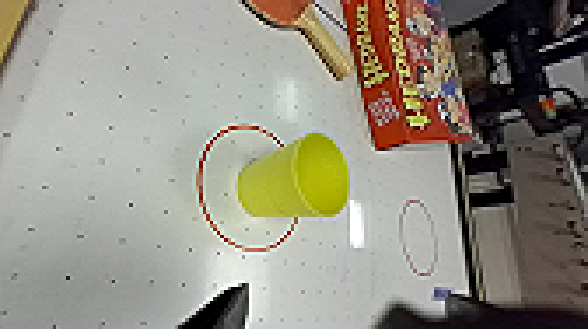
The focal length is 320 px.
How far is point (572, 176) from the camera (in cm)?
161.8
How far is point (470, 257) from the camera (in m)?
0.657
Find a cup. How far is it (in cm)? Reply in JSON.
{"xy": [292, 176], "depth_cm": 24.2}
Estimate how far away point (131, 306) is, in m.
0.216
